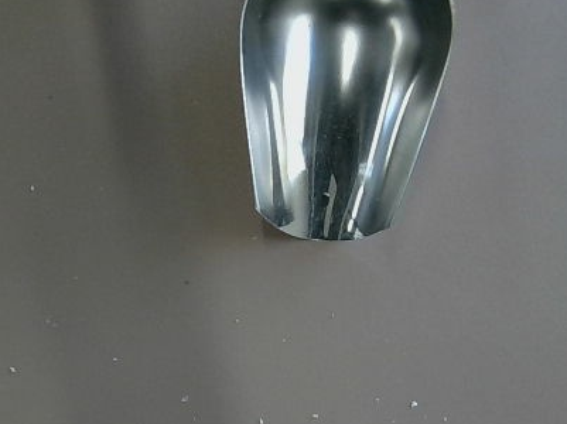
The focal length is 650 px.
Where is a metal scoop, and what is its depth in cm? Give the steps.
Location: (347, 19)
Edge pixels: (242, 77), (441, 77)
Apparent size = 441 − 242 = 199 px
Real size ≈ 9.3 cm
Distance = focal length × real size / apparent size = 650 × 9.3 / 199 = 30.4 cm
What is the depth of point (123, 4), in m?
0.343
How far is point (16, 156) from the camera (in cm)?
35.0
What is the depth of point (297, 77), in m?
0.314
